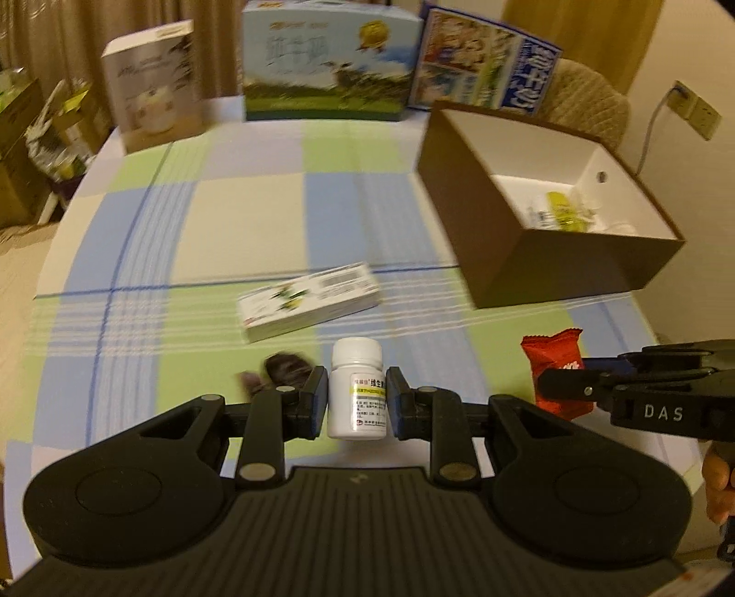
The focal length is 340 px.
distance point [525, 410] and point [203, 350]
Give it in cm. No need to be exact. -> 27 cm
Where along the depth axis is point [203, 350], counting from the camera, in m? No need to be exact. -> 0.28 m
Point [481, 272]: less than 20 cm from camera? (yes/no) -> no
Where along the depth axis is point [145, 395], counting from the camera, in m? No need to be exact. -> 0.24 m
